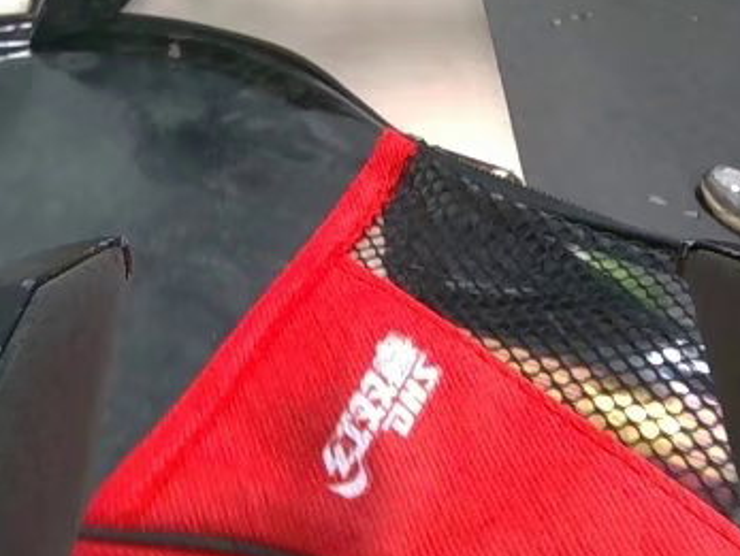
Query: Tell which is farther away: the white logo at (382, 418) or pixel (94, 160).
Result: Pixel (94, 160) is farther.
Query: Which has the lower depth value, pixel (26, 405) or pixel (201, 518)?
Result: Pixel (26, 405), it seems.
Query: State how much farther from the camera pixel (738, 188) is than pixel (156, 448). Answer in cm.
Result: It's 93.6 cm farther away.
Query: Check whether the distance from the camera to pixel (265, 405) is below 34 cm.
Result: Yes
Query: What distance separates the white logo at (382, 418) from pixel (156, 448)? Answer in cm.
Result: That's roughly 4.8 cm.
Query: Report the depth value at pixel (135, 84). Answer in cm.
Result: It's about 24.9 cm away.
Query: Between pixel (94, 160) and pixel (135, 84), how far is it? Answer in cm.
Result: That's roughly 3.1 cm.
